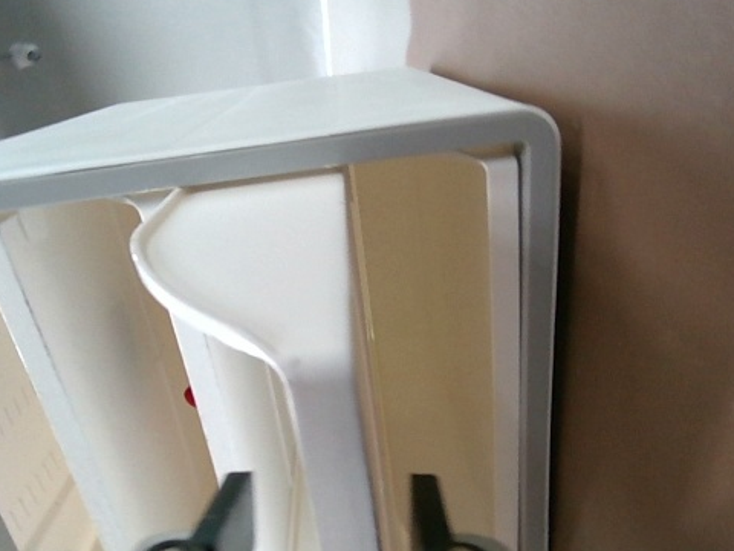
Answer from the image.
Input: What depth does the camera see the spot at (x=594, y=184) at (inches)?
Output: 8.4 inches
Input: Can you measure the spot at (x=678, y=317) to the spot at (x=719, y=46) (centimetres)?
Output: 7.0 centimetres
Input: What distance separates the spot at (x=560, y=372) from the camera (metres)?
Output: 0.266 metres
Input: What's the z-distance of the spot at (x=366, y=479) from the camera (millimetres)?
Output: 107 millimetres
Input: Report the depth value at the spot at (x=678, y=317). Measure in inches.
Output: 6.5 inches
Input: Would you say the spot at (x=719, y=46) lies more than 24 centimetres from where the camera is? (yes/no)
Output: No
